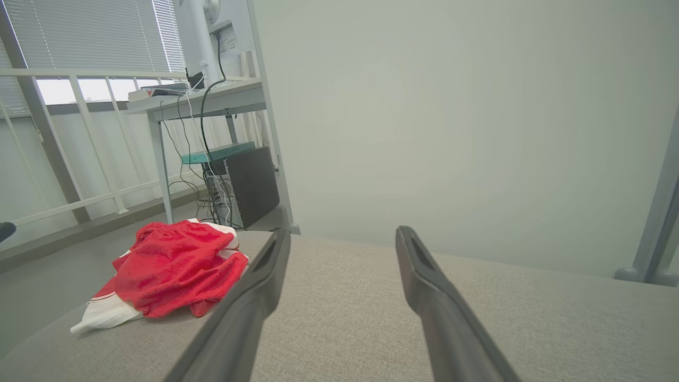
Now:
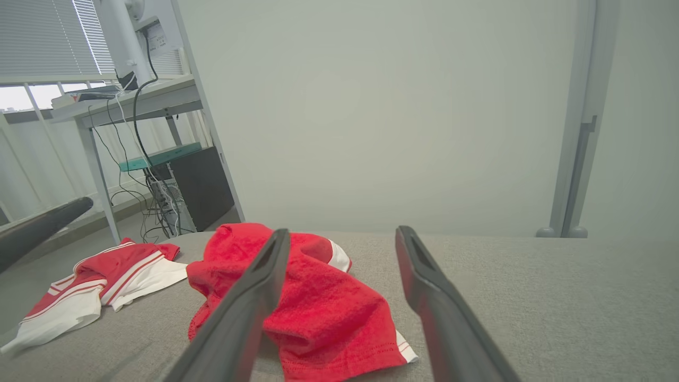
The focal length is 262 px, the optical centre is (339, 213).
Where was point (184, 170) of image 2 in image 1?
[238, 167]
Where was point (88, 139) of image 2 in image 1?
[157, 131]
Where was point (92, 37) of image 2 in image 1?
[166, 36]
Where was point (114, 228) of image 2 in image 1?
[169, 214]
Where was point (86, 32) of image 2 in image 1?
[161, 31]
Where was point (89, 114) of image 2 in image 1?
[161, 108]
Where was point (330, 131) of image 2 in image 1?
[391, 141]
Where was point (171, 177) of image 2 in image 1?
[225, 173]
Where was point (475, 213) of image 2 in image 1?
[546, 243]
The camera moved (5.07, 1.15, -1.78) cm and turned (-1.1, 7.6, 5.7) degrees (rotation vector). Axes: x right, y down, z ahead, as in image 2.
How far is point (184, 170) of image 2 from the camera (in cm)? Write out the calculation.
Same point in image 1: (238, 167)
Lens distortion: small
Corrected for the turn = (238, 167) rotated by (1.1, -7.6, -5.7) degrees = (191, 171)
Shift in x = 191 - 184 = 7 px, too small to triangulate
Depth by eye: about 152.6 cm
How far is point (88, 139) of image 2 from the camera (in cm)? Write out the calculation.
Same point in image 1: (157, 131)
Lens distortion: too large to triangulate
Depth by eye: about 121.1 cm
